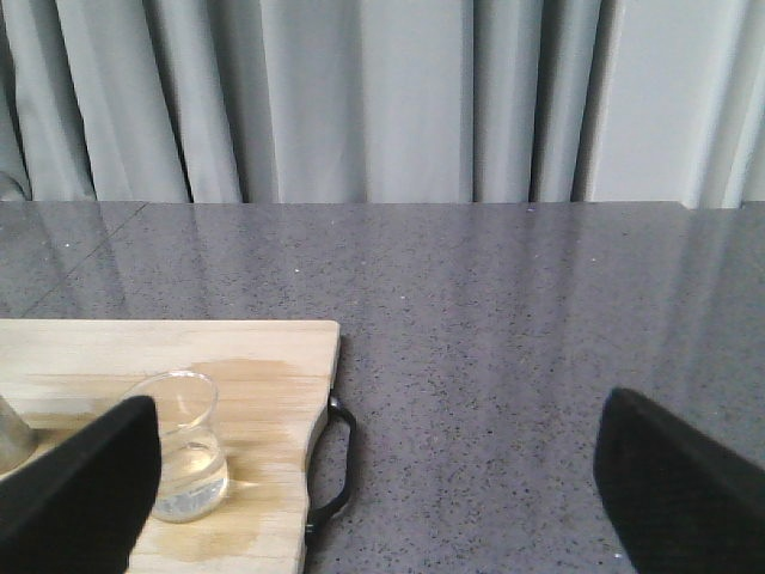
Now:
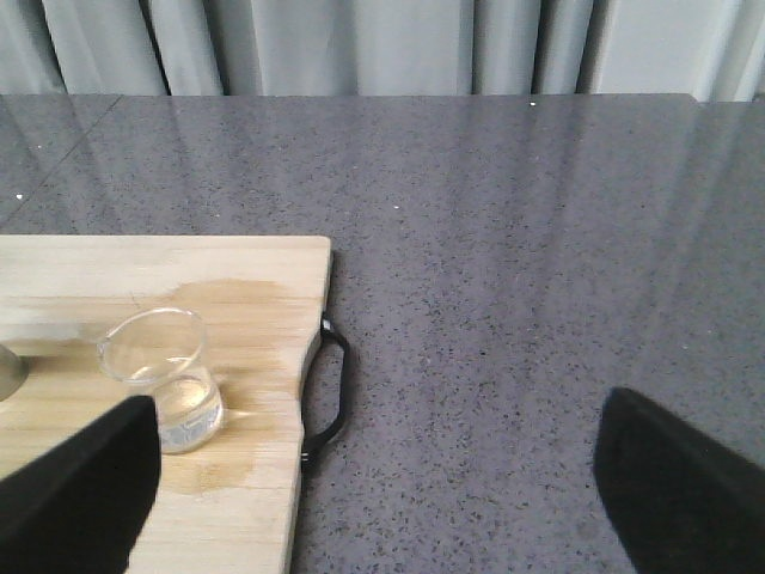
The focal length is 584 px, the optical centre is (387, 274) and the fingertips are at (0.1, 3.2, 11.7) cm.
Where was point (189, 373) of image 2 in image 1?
[197, 441]
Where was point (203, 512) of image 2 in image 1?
out of view
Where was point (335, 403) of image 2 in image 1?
[341, 479]
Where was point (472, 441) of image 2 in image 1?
[481, 517]
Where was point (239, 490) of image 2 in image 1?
[241, 559]
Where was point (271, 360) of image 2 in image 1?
[279, 433]
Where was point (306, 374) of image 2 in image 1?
[313, 449]
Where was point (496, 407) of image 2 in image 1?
[505, 484]
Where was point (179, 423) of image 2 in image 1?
[184, 491]
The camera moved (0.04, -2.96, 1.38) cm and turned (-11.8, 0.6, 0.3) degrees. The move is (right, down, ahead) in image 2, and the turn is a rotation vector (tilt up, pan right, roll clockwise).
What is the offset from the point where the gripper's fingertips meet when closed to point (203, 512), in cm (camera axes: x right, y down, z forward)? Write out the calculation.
In image 1: out of view, so can't triangulate
Depth ≈ 27.5 cm
Right of the camera ≈ -8.5 cm
Down from the camera ≈ 11.1 cm
From the fingertips = (right, down, depth) - fingertips = (-8.5, 11.1, 27.5) - (0.1, 3.2, 11.7) = (-8.6, 7.9, 15.8) cm
Between the fingers? no
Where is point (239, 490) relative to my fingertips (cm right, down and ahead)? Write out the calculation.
In image 1: (241, 559)
Lens distortion: small
With the camera's turn undone = (241, 559) rotated by (11.8, -0.6, -0.3) degrees = (246, 423)
Disparity in y = 423 - 490 = -67 px
Pixels from centre = 423 - 274 = 149 px
Depth = (focal length * move down - pixels from centre * move ahead) / disparity = (584 * (-2.96) - 149 * 1.38) / (-67) = (-1728.64 - 205.62) / (-67) = -1934.26 / (-67) = 28.9 cm
Right of the camera = (x - centre x) * depth / focal length = (239 - 387) * 28.9 / 584 = -7.3 cm
Down from the camera = (y - centre y) * depth / focal length = (490 - 274) * 28.9 / 584 = 10.7 cm
From the fingertips = (right, down, depth) - fingertips = (-7.3, 10.7, 28.9) - (0.1, 3.2, 11.7) = (-7.4, 7.5, 17.2) cm
Between the fingers? no
